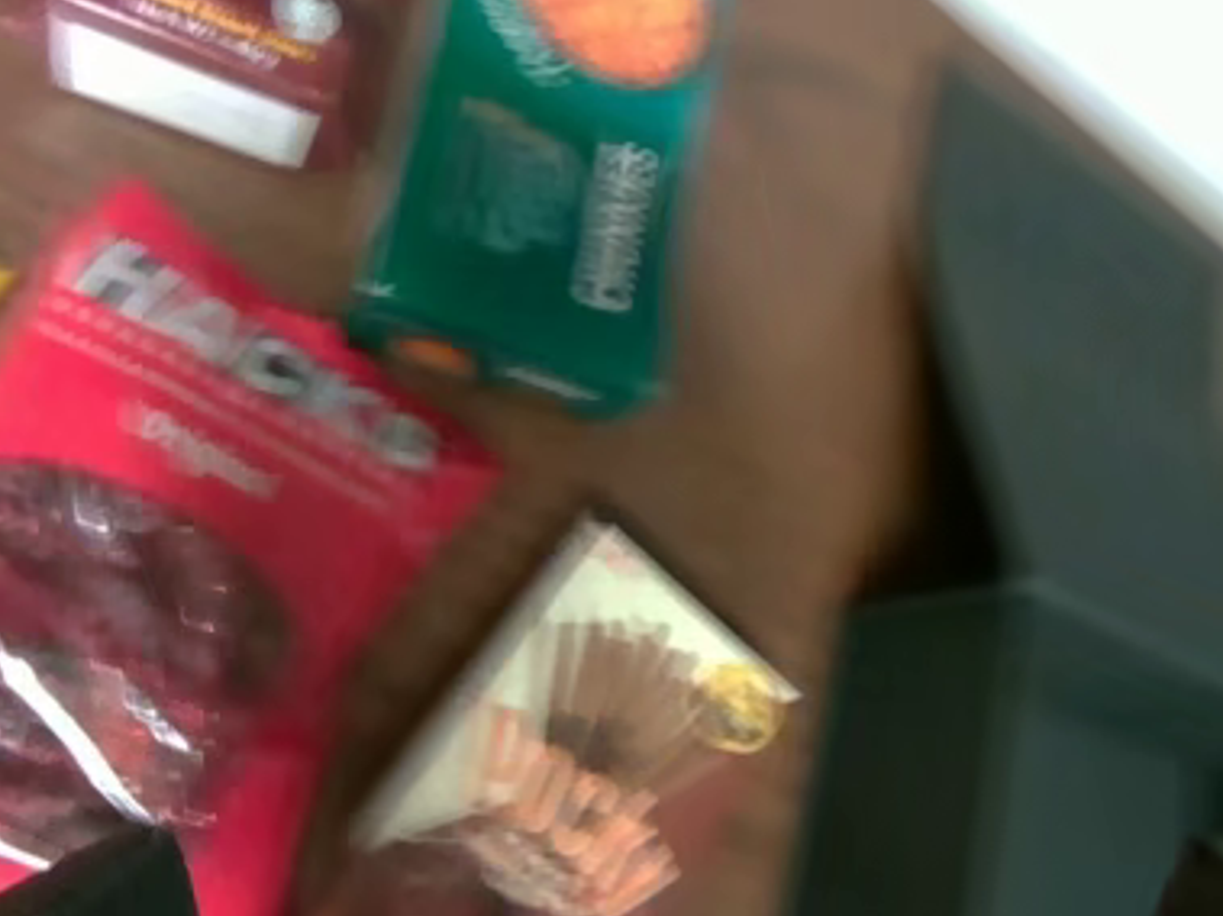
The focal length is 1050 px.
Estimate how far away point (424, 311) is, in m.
0.25
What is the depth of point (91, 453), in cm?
21.9
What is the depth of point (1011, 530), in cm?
30.0
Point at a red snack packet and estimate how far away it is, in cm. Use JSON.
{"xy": [188, 504], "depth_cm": 22.5}
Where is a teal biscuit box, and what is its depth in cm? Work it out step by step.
Pixel: (511, 278)
Edge pixels: (407, 135), (681, 178)
Size in the image = √((681 - 407)² + (178 - 135)²) = 277 px
Physical size ≈ 7.4 cm
Depth = focal length × physical size / size in the image = 1050 × 7.4 / 277 = 28.1 cm
